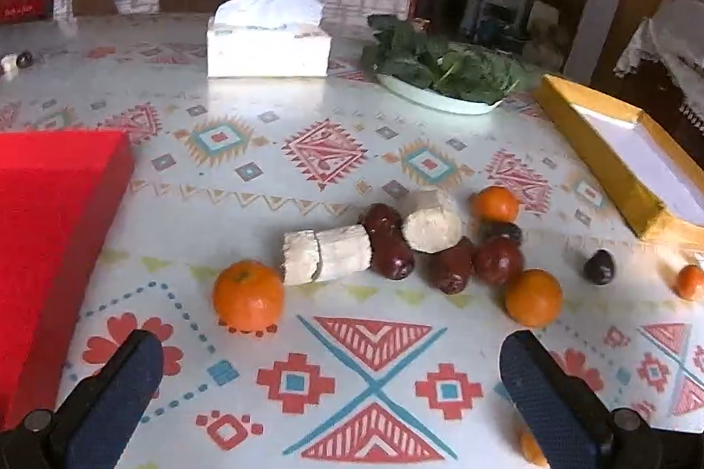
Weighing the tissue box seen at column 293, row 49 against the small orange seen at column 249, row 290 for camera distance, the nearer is the small orange.
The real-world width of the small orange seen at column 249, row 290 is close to 3.6 cm.
